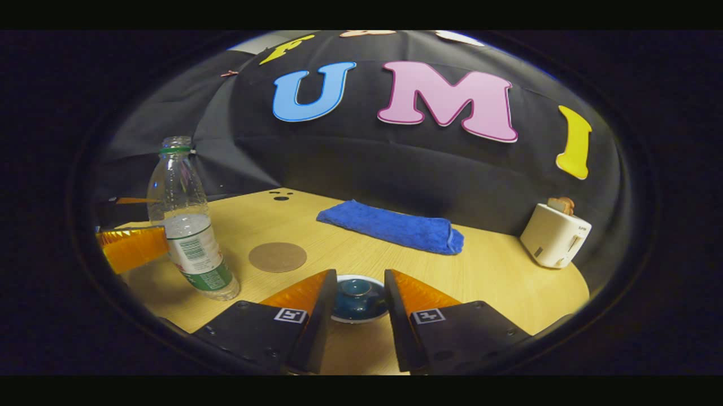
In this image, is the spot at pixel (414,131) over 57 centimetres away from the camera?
No
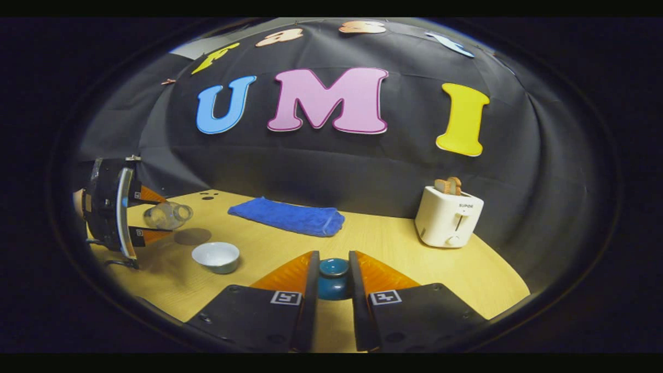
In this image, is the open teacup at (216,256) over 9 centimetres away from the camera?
Yes
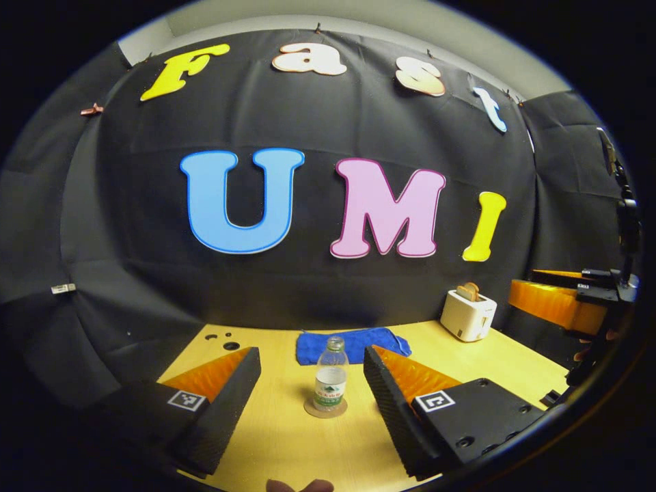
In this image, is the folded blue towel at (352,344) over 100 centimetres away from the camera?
No
